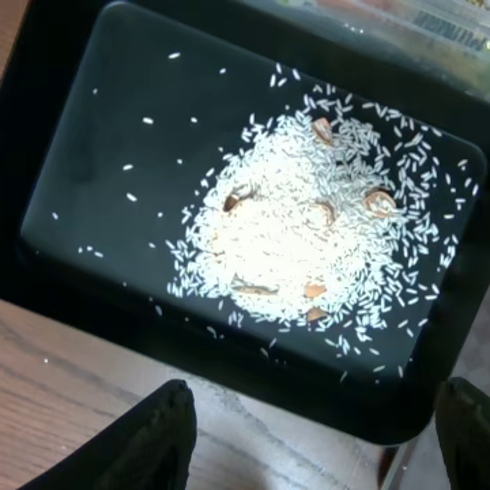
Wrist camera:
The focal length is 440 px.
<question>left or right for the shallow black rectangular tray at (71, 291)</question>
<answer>It's left for the shallow black rectangular tray.</answer>
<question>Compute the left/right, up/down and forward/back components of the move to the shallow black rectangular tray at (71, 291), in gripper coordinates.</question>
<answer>It's 5.6 inches to the left, 2.7 inches down and 6.0 inches forward in the gripper's frame.</answer>
